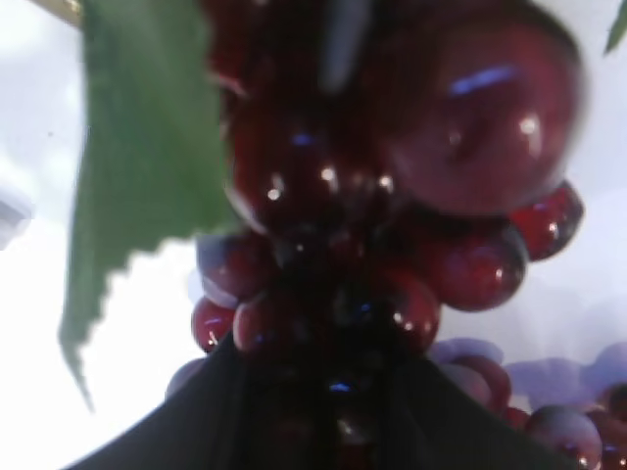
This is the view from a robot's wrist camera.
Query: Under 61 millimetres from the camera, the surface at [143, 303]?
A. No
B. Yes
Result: A. No
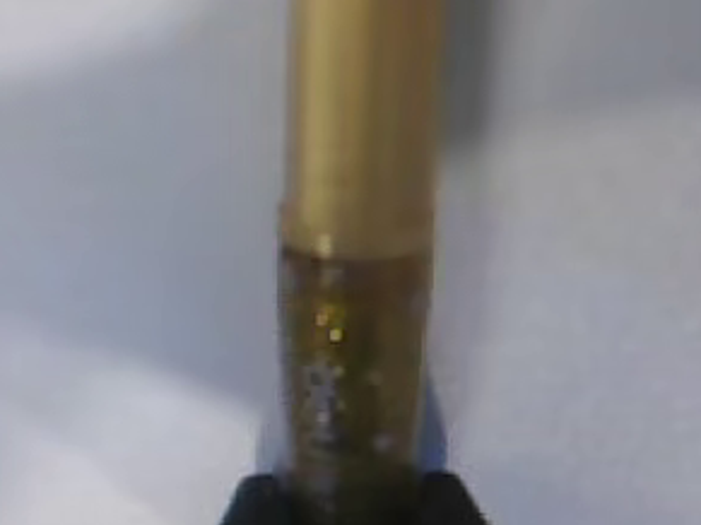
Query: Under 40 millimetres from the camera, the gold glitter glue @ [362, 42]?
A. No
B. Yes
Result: A. No
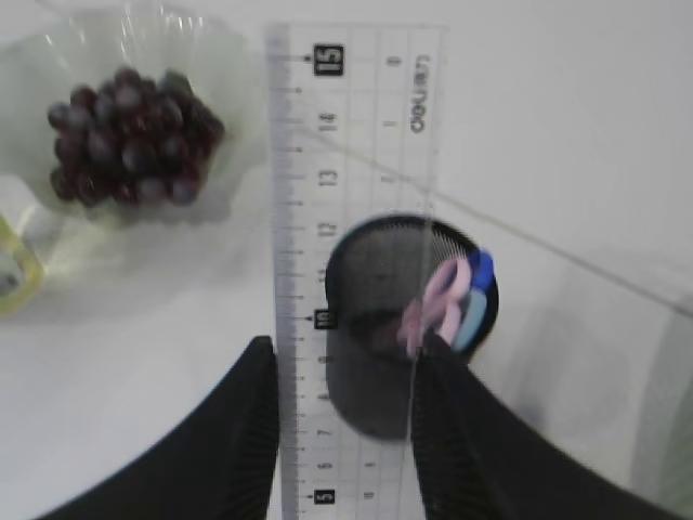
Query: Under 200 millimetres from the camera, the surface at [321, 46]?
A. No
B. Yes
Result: B. Yes
